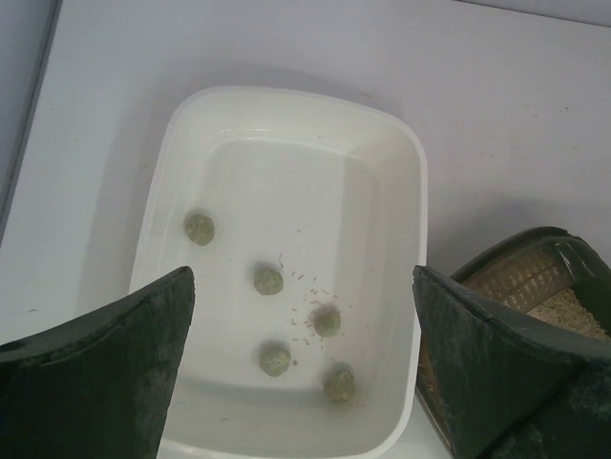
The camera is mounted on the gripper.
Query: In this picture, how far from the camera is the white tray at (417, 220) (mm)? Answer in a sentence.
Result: That's 387 mm.
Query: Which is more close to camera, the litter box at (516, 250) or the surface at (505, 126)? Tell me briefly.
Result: Should be the litter box at (516, 250).
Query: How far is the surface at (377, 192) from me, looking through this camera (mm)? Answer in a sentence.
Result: It's roughly 462 mm from the lens.
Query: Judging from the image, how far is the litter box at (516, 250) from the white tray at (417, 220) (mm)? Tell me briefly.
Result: About 117 mm.
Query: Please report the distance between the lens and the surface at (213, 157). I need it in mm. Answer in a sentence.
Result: I'd say 446 mm.
